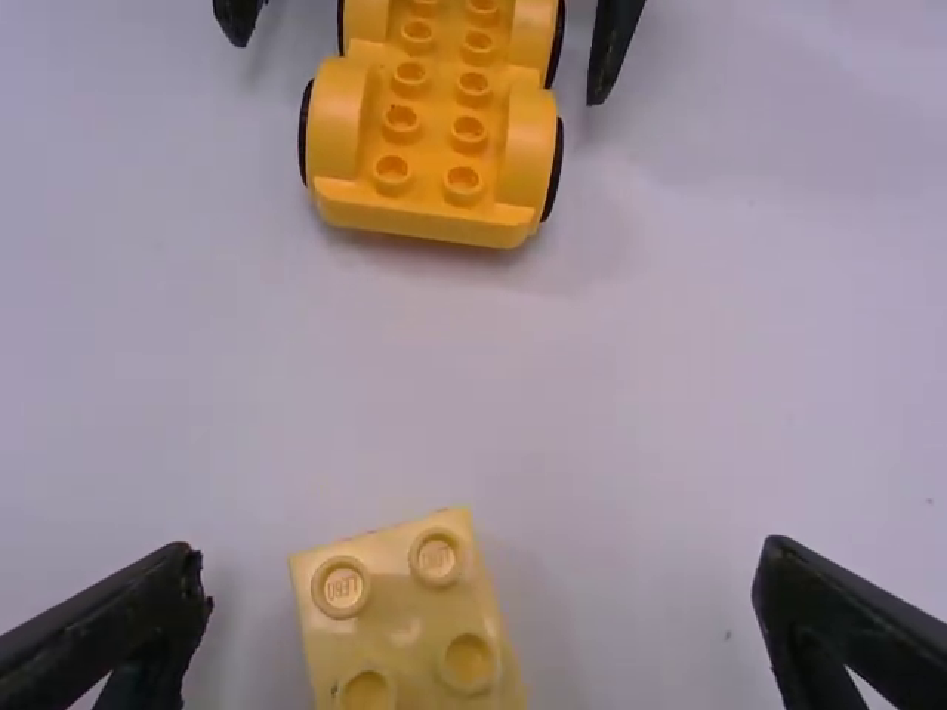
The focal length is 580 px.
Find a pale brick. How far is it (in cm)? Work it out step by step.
Pixel: (400, 598)
Opposite edges: (304, 645), (497, 606)
Size in the image = √((497 − 304)² + (645 − 606)²) = 197 px
Real size ≈ 3.2 cm
Depth = focal length × real size / size in the image = 580 × 3.2 / 197 = 9.4 cm
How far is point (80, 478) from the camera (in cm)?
11.6
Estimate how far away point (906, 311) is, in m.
0.16
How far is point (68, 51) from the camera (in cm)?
16.5
